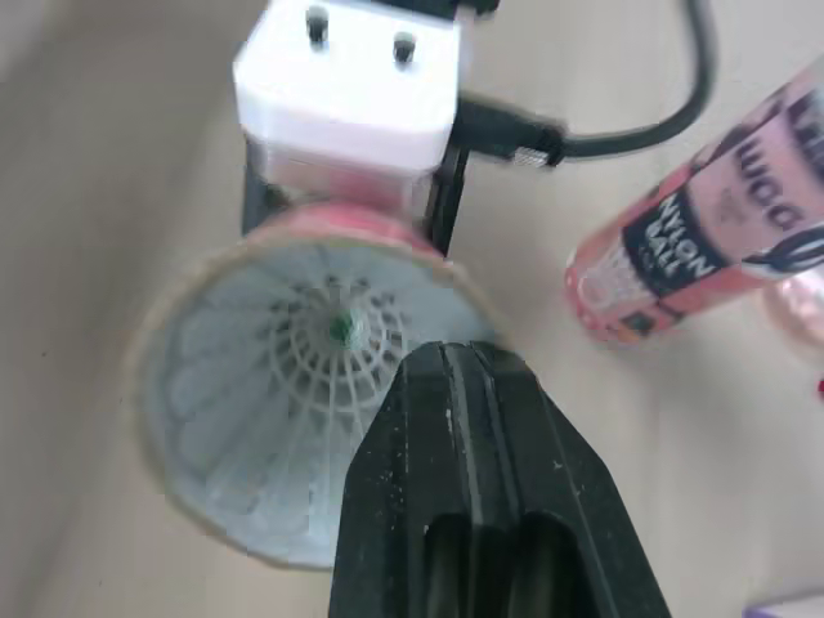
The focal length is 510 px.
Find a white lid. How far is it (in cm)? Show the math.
Position in the image: (339, 102)
Edges: (238, 56), (455, 104)
Size in pixels = √((455 − 238)² + (104 − 56)²) = 222 px
Actual size ≈ 4.3 cm
Depth = focal length × actual size ÷ size in pixels = 510 × 4.3 ÷ 222 = 9.9 cm
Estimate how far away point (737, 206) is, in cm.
18.7
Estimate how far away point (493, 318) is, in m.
0.10
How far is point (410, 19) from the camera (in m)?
0.11
